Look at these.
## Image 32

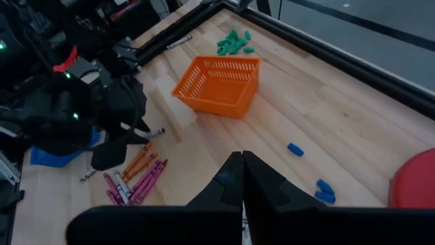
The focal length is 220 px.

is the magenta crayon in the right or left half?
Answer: left
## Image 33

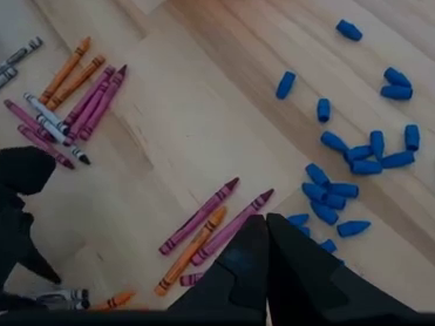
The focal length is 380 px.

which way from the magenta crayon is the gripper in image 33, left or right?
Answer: right
